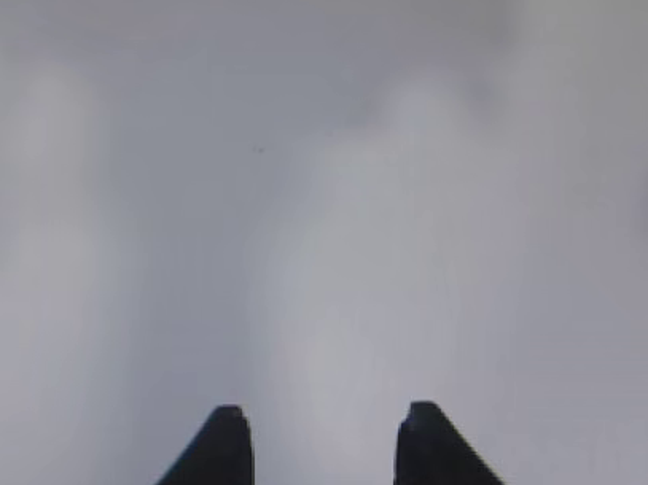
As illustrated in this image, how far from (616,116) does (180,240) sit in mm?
152

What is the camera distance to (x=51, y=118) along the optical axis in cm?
26.0

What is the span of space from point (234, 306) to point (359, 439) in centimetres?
6.5

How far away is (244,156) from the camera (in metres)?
0.262

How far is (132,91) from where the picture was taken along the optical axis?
259 mm

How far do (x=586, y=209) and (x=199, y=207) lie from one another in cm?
13.1

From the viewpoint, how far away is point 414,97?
0.854 ft

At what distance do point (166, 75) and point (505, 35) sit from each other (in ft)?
0.367

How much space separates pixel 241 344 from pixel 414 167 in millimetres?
85

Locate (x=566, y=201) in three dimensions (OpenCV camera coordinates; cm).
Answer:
(8.2, -1.4, 26.5)

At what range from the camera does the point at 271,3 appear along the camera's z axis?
25.6cm

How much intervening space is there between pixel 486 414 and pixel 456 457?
18.4 cm

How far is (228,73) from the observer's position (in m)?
0.259

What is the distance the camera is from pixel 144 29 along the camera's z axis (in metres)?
0.257

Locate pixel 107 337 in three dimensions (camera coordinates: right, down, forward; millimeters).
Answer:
(-75, 33, 269)

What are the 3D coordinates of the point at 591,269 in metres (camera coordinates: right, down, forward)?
(0.092, 0.009, 0.268)

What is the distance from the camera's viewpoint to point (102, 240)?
26.5 centimetres

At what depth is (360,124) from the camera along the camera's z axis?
0.261 metres
